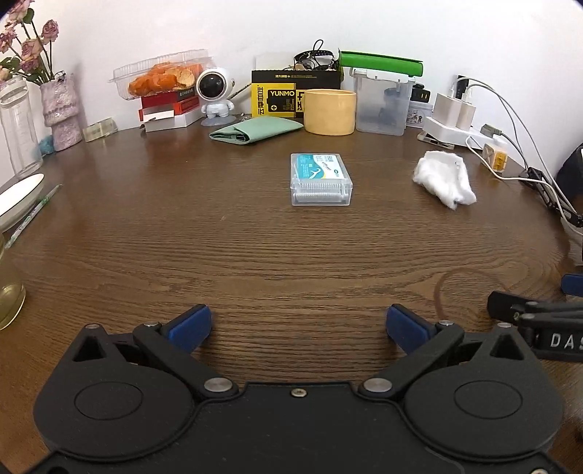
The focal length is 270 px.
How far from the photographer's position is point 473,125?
552mm

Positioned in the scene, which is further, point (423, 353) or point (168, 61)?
point (168, 61)

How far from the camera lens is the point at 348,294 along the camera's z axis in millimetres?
167

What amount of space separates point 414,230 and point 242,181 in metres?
0.187

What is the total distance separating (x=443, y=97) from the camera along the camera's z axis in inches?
15.48

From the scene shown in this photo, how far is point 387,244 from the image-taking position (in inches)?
8.13

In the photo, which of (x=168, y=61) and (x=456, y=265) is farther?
(x=168, y=61)

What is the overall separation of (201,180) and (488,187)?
38.0cm

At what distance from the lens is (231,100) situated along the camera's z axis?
56.8 cm

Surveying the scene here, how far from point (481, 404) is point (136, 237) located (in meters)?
0.257

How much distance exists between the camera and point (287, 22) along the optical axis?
18.29 inches

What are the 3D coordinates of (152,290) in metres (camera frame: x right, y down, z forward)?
(-0.101, 0.034, 0.165)

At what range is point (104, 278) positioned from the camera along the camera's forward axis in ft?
0.557

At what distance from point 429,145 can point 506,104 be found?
1.269 feet

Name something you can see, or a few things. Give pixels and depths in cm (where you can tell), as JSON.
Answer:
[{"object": "clear plastic container", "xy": [322, 180]}, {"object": "worktop", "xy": [254, 248], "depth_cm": 20.2}]

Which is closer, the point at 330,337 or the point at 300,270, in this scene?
the point at 330,337

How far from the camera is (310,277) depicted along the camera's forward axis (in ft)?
0.585

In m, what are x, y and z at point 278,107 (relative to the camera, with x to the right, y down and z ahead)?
(-0.043, -0.282, 0.521)
